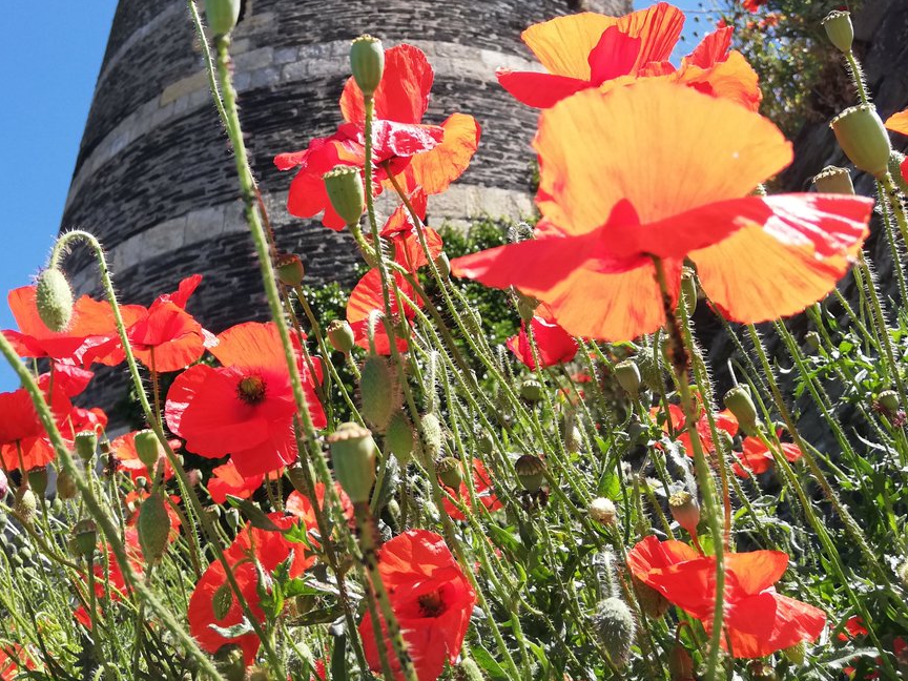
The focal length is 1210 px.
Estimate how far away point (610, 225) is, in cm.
21.5
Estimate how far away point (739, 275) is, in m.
0.244
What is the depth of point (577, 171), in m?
0.218
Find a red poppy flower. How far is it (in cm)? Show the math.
Position in the image: (667, 212)
Edge pixels: (452, 262), (868, 217)
Size in the image = sqrt((868 - 452)^2 + (262 - 217)^2) = 418 px
Physical size ≈ 7.6 cm
Depth = focal length * physical size / size in the image = 1210 * 7.6 / 418 = 22.0 cm
